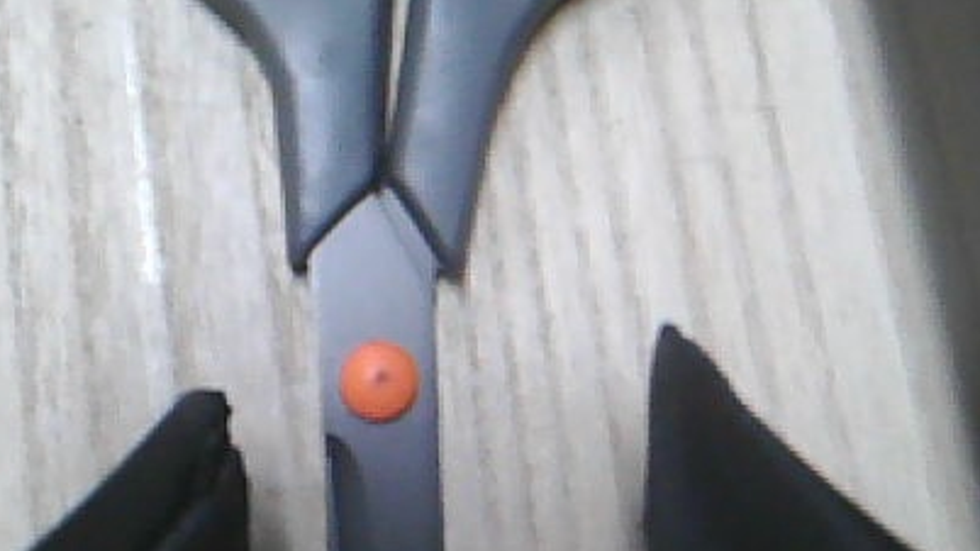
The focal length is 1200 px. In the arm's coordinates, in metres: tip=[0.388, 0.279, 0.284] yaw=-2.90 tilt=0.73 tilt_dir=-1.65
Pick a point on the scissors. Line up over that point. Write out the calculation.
Scissors: at (381, 196)
Spot straight below the gripper: (384, 492)
Error right in the picture ≈ 0.000 m
Error up in the picture ≈ 0.038 m
Picture right, in the arm's axes = (cos(yaw), sin(yaw)) = (cos(-2.90), sin(-2.90)) = (-0.971, -0.239)
Picture up, in the arm's axes = (-sin(yaw), cos(yaw)) = (0.239, -0.971)
Move = error right × picture right + error up × picture up = 0.000 × (-0.971, -0.239) + 0.038 × (0.239, -0.971) = (0.009, -0.037) m
Target = tip + move = (0.388, 0.279) + (0.009, -0.037) = (0.397, 0.242) m
Distance to move = √(0.009² + (-0.037)²) = 0.038 m
Lined up to begin with (within 0.02 m)? 0.038 ≥ 0.02, so no
